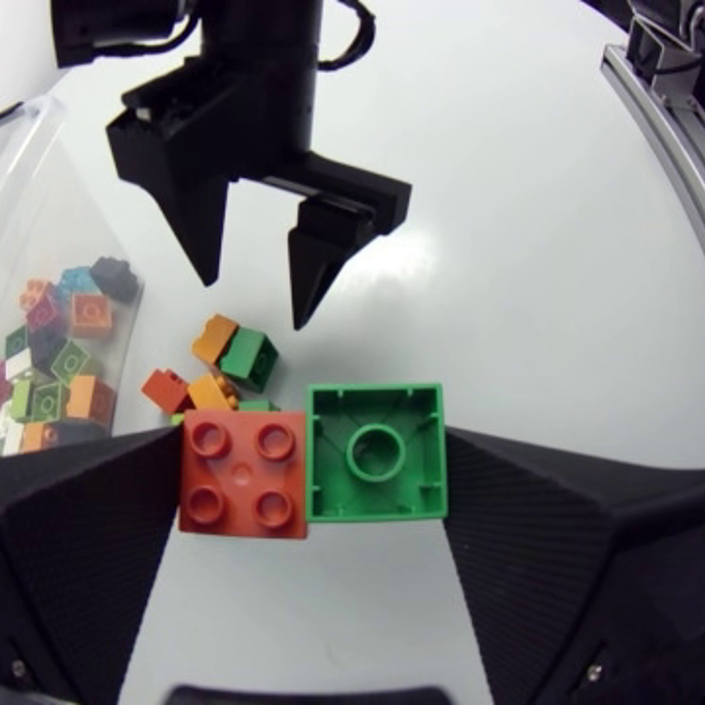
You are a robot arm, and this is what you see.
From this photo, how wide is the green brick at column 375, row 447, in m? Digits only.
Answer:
0.031
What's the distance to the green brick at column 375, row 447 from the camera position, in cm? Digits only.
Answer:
9.6
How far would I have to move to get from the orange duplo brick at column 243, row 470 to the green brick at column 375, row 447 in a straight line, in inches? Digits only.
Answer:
1.2
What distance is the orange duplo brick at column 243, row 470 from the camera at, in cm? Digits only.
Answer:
9.7
